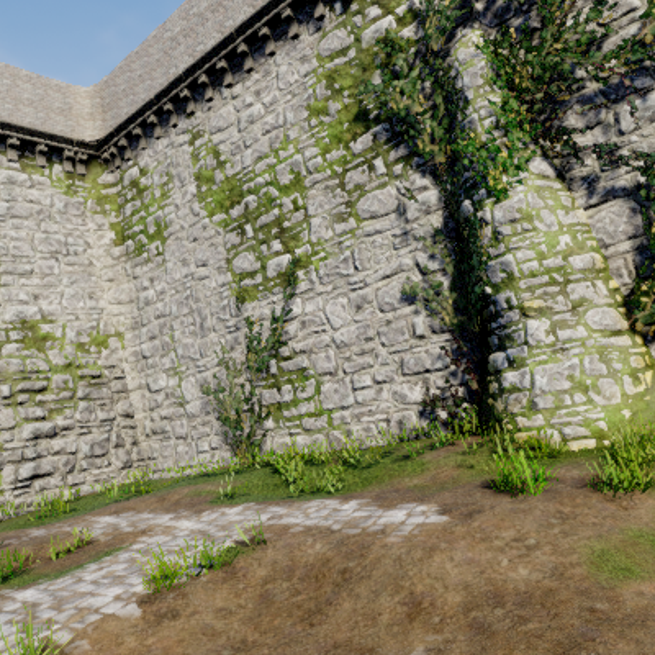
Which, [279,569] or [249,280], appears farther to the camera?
[249,280]

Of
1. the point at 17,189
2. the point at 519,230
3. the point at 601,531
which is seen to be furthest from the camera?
the point at 17,189

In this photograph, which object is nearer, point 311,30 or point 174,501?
point 174,501

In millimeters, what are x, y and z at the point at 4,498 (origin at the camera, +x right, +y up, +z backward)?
(-9102, -4670, -15918)

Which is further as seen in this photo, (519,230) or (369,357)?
(369,357)

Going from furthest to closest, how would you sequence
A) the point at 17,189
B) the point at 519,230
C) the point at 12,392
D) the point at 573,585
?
1. the point at 17,189
2. the point at 12,392
3. the point at 519,230
4. the point at 573,585

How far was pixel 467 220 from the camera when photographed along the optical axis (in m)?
11.2

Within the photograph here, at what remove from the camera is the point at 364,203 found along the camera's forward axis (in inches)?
533

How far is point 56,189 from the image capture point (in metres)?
19.8

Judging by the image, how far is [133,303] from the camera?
66.2 ft

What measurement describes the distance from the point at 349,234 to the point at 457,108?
4.28 metres

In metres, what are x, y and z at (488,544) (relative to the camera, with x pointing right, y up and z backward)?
(1.87, -2.43, -6.39)

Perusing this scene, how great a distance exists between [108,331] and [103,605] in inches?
575

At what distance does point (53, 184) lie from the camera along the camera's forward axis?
19710mm

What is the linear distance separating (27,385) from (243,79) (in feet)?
39.2

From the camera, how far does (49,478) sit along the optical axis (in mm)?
16875

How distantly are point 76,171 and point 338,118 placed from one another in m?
12.2

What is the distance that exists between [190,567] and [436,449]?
201 inches

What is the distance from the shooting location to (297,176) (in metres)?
14.9

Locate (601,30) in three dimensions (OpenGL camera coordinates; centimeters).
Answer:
(561, 607, -978)

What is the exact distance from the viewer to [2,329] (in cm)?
1752

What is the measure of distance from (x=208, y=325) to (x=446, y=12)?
1164 centimetres

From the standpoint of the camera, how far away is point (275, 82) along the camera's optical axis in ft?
50.3
